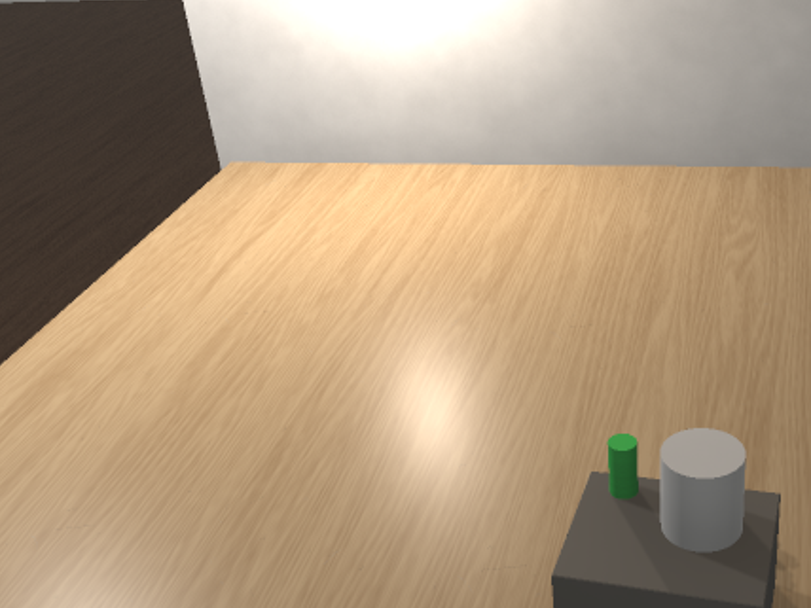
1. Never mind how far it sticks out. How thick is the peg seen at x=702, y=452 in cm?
4 centimeters
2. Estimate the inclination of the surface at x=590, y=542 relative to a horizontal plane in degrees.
0 deg
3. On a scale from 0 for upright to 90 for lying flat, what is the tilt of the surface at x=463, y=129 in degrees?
0 deg
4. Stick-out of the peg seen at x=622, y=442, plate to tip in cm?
3 centimeters
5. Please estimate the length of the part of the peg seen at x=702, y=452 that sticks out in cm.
4 centimeters
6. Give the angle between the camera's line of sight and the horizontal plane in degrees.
28 deg
